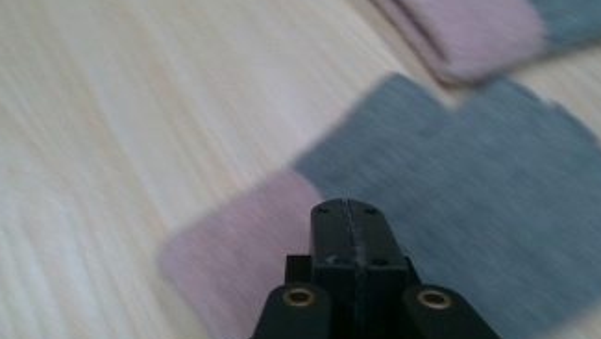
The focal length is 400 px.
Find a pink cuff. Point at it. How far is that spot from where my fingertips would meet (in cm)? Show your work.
Where the fingertips would meet: at (334, 225), depth ~ 11.2 cm
Pink cuff: at (468, 21), depth ~ 15.8 cm
Ahead = object depth - fingertip depth = 15.8 - 11.2 = 4.6 cm
Right of the fingertips ~ 5.7 cm
Down from the fingertips ~ -7.8 cm
Distance = sqrt(ahead**2 + right**2 + down**2) = sqrt(4.6**2 + 5.7**2 + (-7.8)**2) = 10.7 cm
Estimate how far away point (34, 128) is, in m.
0.149
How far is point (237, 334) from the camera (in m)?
0.126
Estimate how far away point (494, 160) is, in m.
0.159
